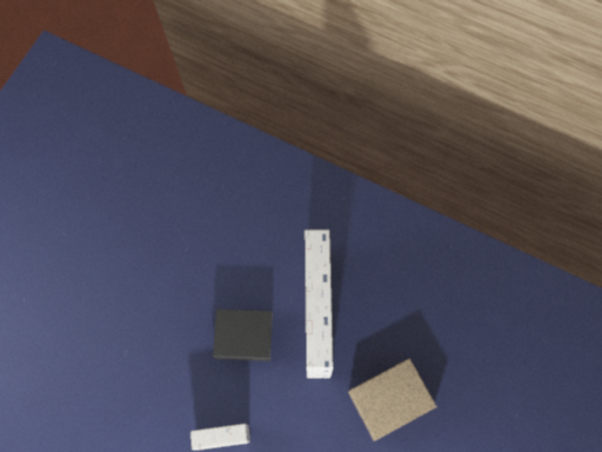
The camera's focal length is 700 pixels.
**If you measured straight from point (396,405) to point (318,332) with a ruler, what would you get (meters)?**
0.169

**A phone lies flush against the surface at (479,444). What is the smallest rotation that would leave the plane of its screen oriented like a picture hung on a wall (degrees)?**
90

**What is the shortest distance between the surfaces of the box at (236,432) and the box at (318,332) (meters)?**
0.109

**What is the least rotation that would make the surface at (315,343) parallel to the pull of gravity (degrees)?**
90

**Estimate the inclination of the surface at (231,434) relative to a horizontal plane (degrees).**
0

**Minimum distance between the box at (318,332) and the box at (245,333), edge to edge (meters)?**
0.052

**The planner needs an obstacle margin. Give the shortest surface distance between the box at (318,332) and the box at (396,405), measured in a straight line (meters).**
0.034

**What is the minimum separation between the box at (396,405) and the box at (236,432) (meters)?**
0.152

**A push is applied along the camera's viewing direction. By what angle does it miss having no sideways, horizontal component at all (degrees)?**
18

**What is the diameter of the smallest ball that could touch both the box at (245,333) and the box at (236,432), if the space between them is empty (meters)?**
0.092

